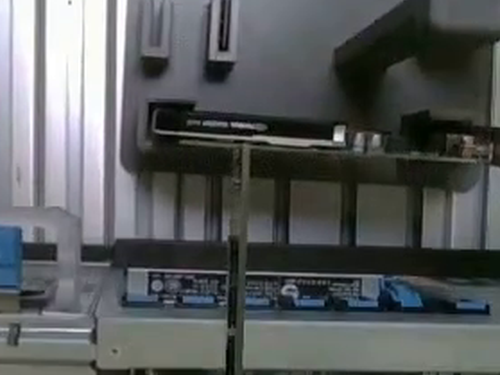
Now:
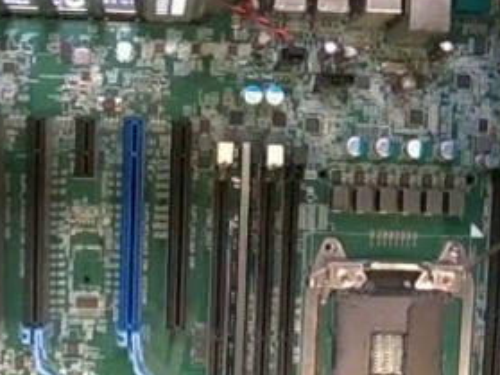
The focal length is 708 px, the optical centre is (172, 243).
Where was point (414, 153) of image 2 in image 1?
out of view
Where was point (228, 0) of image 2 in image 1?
hidden
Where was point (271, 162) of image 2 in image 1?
out of view
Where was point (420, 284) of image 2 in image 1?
out of view
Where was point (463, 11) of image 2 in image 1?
out of view
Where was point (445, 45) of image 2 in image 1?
out of view
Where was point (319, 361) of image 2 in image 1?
out of view
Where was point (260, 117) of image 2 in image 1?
out of view
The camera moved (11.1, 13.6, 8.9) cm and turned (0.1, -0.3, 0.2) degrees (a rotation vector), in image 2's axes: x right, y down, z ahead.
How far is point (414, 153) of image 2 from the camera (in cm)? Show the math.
Match in image 1: out of view, so can't triangulate
Depth by eye ≈ 30.4 cm
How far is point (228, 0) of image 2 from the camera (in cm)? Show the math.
Match in image 1: hidden, so can't triangulate
Depth by eye ≈ 30.0 cm
